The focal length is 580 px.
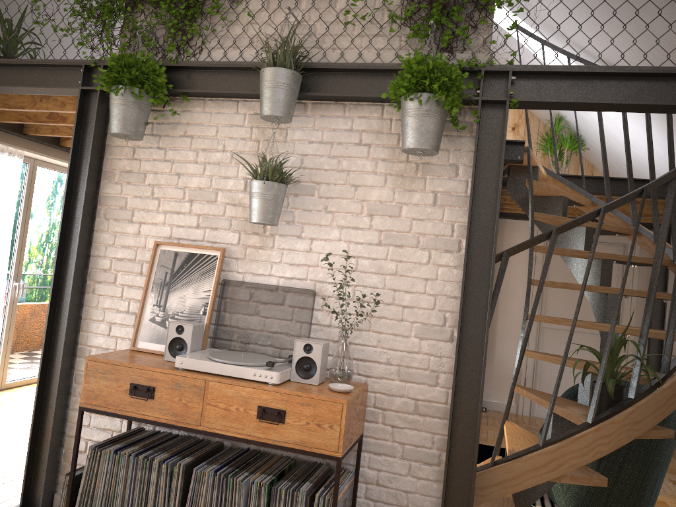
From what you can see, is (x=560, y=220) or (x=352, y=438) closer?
(x=352, y=438)

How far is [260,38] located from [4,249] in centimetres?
365

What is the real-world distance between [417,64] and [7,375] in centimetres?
517

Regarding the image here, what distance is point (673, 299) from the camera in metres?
3.01

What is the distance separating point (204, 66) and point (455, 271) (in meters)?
1.70

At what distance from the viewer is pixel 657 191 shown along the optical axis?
15.7ft

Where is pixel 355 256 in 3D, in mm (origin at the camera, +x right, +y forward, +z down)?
(87, 2915, 139)

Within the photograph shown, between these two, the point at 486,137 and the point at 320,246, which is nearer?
the point at 486,137

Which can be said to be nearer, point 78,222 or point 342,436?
point 342,436

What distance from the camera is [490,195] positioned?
2.74 meters

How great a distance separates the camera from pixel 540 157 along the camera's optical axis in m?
7.26

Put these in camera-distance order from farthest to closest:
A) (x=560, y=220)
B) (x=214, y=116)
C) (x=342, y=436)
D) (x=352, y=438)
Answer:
(x=560, y=220) > (x=214, y=116) > (x=352, y=438) > (x=342, y=436)

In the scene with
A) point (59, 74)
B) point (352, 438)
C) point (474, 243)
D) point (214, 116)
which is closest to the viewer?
point (352, 438)

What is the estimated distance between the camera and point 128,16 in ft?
11.0

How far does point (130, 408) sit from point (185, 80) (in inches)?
68.0

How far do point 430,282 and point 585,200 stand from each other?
7.68ft

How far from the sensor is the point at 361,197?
2937 millimetres

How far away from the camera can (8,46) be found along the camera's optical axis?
157 inches

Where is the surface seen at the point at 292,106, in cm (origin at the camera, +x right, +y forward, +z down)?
(-23, 287, -60)

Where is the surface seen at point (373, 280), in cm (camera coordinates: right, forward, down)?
(17, 288, 25)

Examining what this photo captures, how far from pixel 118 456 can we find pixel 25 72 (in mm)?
2313

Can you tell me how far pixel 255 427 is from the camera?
8.15ft

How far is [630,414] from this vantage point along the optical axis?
2753mm
